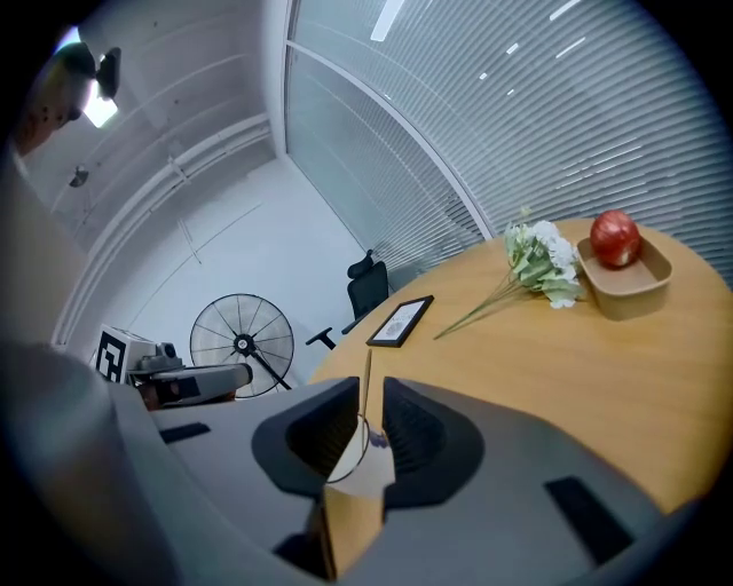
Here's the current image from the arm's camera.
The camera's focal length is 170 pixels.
How far away does the spot at pixel x=272, y=176 sit from the point where this was shot? Give it in feet.
Answer: approximately 4.9 feet
Give me the direct distance from the spot at pixel x=301, y=164 to the spot at pixel x=321, y=231. Give it in feet.
Answer: approximately 2.2 feet
Report the point-to-point distance between the spot at pixel x=370, y=427 and the spot at pixel x=294, y=309. Give it in feet.
Answer: approximately 4.7 feet
Tell me the distance from the camera to the spot at pixel x=215, y=222. Give it in feet.
Answer: approximately 4.4 feet
Let me know the depth of the spot at pixel x=301, y=164. Give it in feet.
Answer: approximately 4.4 feet
Measure how much further back the spot at pixel x=294, y=309 is relative to the spot at pixel x=370, y=427. Give it in feet.
Answer: approximately 4.2 feet
Based on this photo, what's the distance between the spot at pixel x=320, y=269 and the spot at pixel x=272, y=176? Give it in feet.
Answer: approximately 3.8 feet
